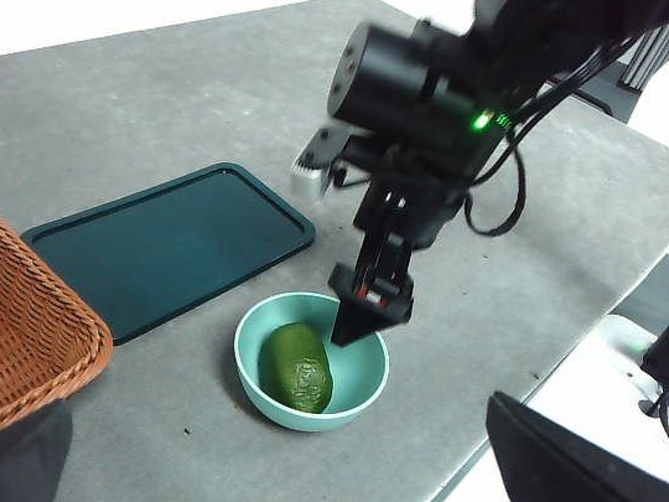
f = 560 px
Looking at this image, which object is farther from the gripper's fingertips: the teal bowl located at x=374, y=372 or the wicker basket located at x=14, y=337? The wicker basket.
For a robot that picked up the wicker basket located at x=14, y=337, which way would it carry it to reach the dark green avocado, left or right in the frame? Right.
